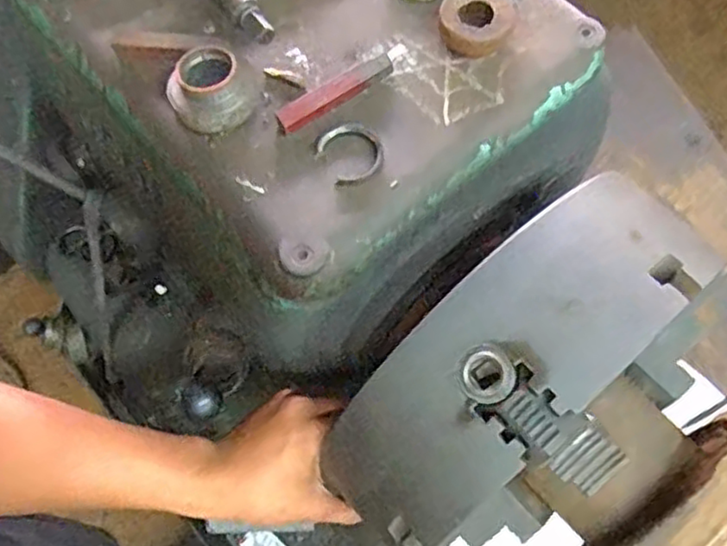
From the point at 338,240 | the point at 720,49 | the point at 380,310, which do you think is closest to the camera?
the point at 338,240

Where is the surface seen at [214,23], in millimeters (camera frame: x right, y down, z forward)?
(-105, -175, 482)

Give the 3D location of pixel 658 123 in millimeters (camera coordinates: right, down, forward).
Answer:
(554, -282, 1291)

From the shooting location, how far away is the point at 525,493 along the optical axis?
1.569ft

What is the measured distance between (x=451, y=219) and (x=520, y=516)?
210 millimetres

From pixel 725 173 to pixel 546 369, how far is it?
108.7 centimetres

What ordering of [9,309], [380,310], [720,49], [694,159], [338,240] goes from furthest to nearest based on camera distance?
[720,49]
[9,309]
[694,159]
[380,310]
[338,240]

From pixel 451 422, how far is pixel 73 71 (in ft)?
1.178

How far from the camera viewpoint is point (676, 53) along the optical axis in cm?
174.5

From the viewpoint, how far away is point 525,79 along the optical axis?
17.92 inches

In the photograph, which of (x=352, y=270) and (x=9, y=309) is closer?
(x=352, y=270)

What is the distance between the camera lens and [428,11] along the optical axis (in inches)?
19.12

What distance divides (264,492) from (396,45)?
31.7 centimetres

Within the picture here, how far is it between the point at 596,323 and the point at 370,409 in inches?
5.19

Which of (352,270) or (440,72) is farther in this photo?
(440,72)

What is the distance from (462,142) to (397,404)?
175mm

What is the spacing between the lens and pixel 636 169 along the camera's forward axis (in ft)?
4.192

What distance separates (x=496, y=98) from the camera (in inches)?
17.70

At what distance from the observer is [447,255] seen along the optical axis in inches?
18.06

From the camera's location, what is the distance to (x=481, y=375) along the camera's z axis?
372mm

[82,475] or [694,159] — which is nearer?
[82,475]

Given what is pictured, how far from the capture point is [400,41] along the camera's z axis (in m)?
0.472

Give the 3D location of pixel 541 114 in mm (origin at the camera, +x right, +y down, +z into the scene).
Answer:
(120, -107, 462)
